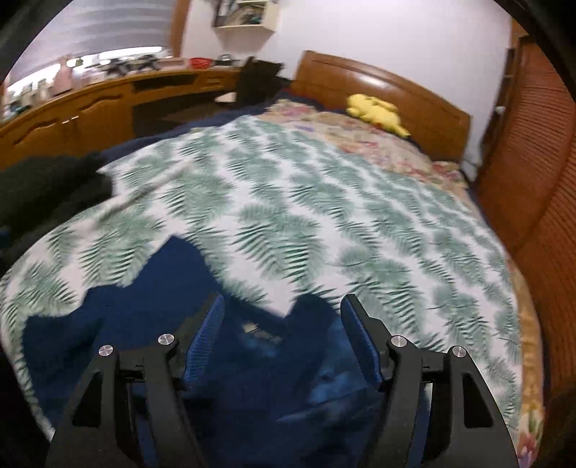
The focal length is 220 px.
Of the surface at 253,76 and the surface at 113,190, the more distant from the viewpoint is the surface at 253,76.
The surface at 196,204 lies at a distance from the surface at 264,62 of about 114.2 centimeters.
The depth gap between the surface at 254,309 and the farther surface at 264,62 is 73.5 centimeters.
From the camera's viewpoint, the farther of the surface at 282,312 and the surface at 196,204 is the surface at 196,204.
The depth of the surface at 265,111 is 114.6 centimeters.
